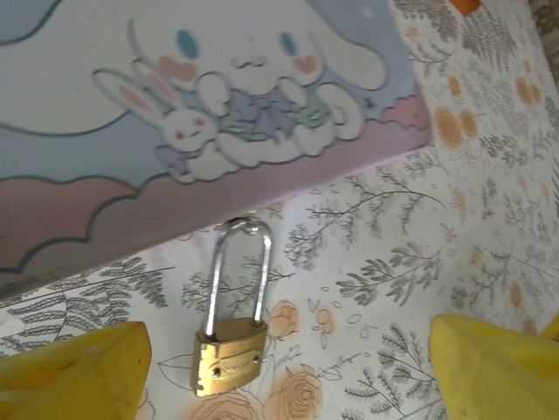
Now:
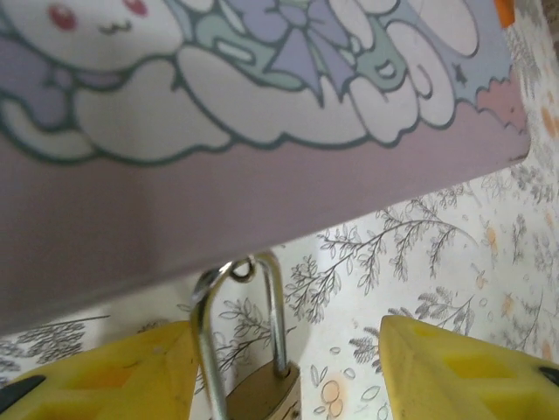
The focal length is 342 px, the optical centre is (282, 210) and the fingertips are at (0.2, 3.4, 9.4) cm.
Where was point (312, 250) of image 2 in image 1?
[303, 219]
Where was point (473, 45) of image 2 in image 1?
[382, 81]
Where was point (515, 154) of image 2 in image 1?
[416, 144]
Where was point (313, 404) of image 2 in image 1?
[310, 324]
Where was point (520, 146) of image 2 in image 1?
[420, 138]
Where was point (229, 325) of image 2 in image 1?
[248, 272]
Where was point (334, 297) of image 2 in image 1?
[322, 252]
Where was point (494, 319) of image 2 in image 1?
[463, 266]
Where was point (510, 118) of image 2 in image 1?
[413, 121]
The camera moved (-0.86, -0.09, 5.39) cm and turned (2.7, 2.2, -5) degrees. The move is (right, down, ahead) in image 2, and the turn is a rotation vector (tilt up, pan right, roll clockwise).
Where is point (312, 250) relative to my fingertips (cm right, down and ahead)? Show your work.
Match in image 1: (303, 219)
Lens distortion: small
With the camera's turn undone = (303, 219) rotated by (-2.7, -2.2, 5) degrees = (288, 236)
Disparity in x = 288 - 312 = -24 px
Pixels from centre = 288 - 282 = 6 px
Depth = (focal length * move right - pixels from centre * move ahead) / disparity = (342 * (-0.86) - 6 * 5.39) / (-24) = (-294.12 - 32.34) / (-24) = -326.46 / (-24) = 13.6 cm
Right of the camera = (x - centre x) * depth / focal length = (312 - 282) * 13.6 / 342 = 1.2 cm
Down from the camera = (y - centre y) * depth / focal length = (250 - 210) * 13.6 / 342 = 1.6 cm
From the fingertips = (right, down, depth) - fingertips = (1.2, 1.6, 13.6) - (0.2, 3.4, 9.4) = (1.0, -1.8, 4.2) cm
Between the fingers? no
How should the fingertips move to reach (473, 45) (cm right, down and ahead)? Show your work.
Match in image 1: (382, 81)
Lens distortion: small
With the camera's turn undone = (382, 81) rotated by (-2.7, -2.2, 5) degrees = (376, 109)
Disparity in x = 376 - 473 = -97 px
Pixels from centre = 376 - 282 = 94 px
Depth = (focal length * move right - pixels from centre * move ahead) / disparity = (342 * (-0.86) - 94 * 5.39) / (-97) = (-294.12 - 506.66) / (-97) = -800.78 / (-97) = 8.3 cm
Right of the camera = (x - centre x) * depth / focal length = (473 - 282) * 8.3 / 342 = 4.6 cm
Down from the camera = (y - centre y) * depth / focal length = (45 - 210) * 8.3 / 342 = -4.0 cm
From the fingertips = (right, down, depth) - fingertips = (4.6, -4.0, 8.3) - (0.2, 3.4, 9.4) = (4.4, -7.4, -1.1) cm
Between the fingers? no
